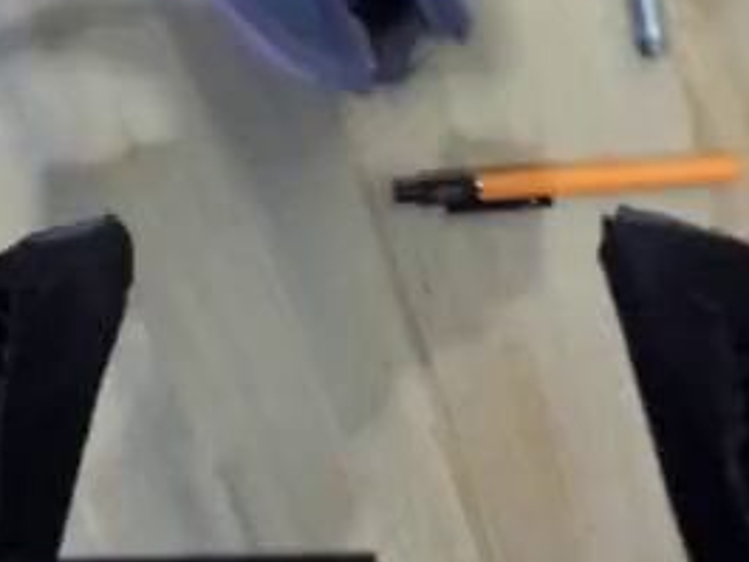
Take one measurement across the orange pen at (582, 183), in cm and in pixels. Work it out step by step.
Actual size ≈ 14.3 cm
Opposite edges: (394, 194), (741, 174)
Size in pixels = √((741 - 394)² + (194 - 174)²) = 348 px
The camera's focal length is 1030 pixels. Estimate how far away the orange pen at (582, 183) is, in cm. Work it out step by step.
Distance from the camera = focal length · actual size / size in pixels = 1030 · 14.3 / 348 = 42.3 cm
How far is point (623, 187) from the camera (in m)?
0.413
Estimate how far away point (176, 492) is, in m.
0.414
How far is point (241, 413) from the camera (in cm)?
41.2
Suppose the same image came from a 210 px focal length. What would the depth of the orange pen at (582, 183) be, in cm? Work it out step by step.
Distance from the camera = focal length · actual size / size in pixels = 210 · 14.3 / 348 = 8.6 cm
